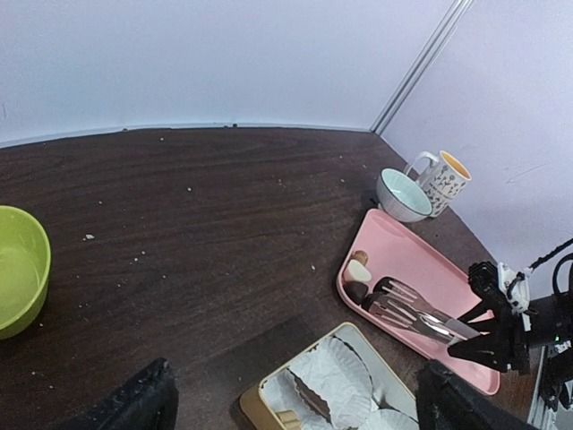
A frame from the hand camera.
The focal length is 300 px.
Q: In this picture, how far from the camera is the tin at (340, 376)? Measure in cm. Reply in plain English.
A: The tin at (340, 376) lies at roughly 26.6 centimetres from the camera.
Q: Camera distance of the spot at (114, 366)? Measure in cm. Reply in plain English.
A: The z-distance from the camera to the spot at (114, 366) is 19.0 centimetres.
Q: Given the spot at (367, 253) and the spot at (496, 163), return the one farther from the camera. Reply in plain English.
A: Depth comparison of the spot at (367, 253) and the spot at (496, 163): the farther is the spot at (496, 163).
Q: What's the depth of the spot at (509, 158) in this frame? Measure in cm. Reply in plain English.
A: Seen from the camera, the spot at (509, 158) lies at a depth of 61.0 centimetres.
Q: Tell me which of the spot at (58, 283) and the spot at (430, 220) sits nearer to the lens. Reply in plain English.
A: Looking at the spot at (58, 283) and the spot at (430, 220), the camera sits closer to the spot at (58, 283).
Q: What's the camera's distance to the spot at (488, 150)? Measure in cm. Reply in plain English.
A: Measured from the camera, the spot at (488, 150) is 64.7 centimetres away.
Q: What distance is there between the spot at (430, 220) and the tin at (340, 376)? Measure in cm. Reply in plain English.
A: The straight-line distance between the spot at (430, 220) and the tin at (340, 376) is 43.1 centimetres.
